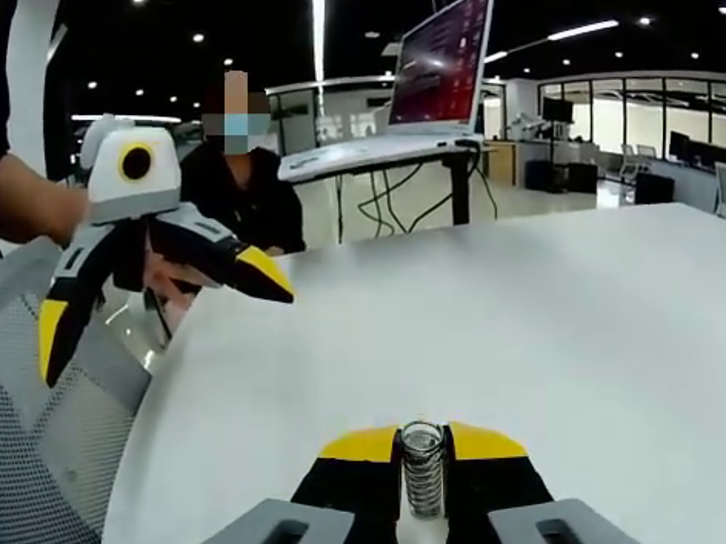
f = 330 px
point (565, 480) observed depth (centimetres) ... 11.8
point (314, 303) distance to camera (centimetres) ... 34.8
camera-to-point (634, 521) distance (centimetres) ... 7.8
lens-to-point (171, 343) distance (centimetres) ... 30.7
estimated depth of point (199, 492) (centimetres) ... 14.4
